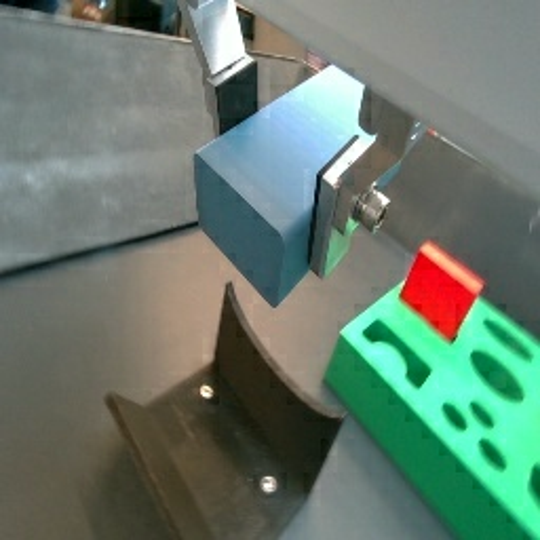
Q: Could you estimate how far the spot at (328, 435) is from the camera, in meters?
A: Around 0.223 m
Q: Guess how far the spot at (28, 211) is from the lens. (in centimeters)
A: Around 32.9 cm
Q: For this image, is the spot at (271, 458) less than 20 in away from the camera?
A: Yes
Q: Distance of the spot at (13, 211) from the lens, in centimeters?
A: Around 32.1 cm
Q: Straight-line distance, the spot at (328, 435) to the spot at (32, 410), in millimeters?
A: Around 216 mm
